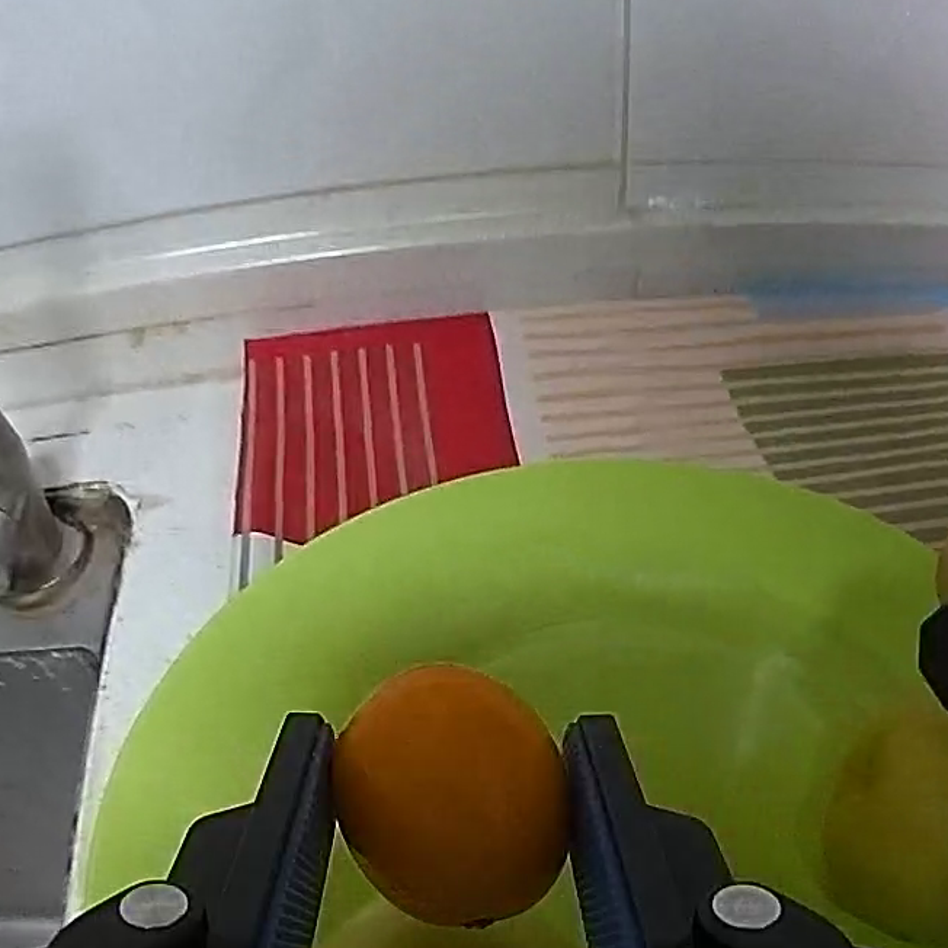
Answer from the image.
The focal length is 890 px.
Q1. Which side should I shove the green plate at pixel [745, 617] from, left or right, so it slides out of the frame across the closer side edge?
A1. Left

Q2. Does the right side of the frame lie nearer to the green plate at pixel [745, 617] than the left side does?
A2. Yes

